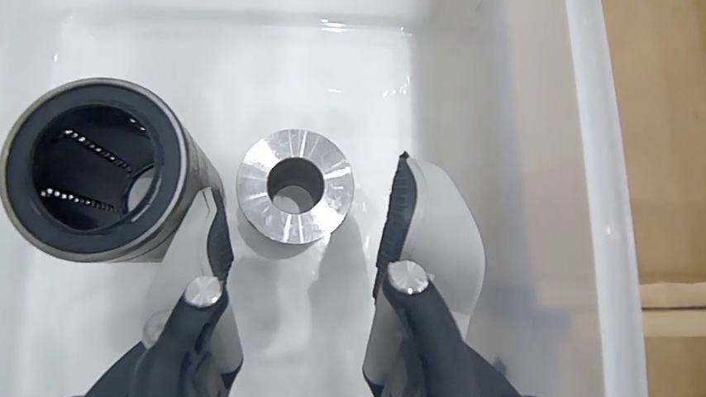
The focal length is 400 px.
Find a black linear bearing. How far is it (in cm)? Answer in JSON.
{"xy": [93, 168], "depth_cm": 13.5}
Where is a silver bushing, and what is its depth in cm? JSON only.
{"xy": [295, 196], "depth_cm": 14.1}
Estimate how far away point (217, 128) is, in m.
0.18
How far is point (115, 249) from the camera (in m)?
0.10
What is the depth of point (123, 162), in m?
0.15
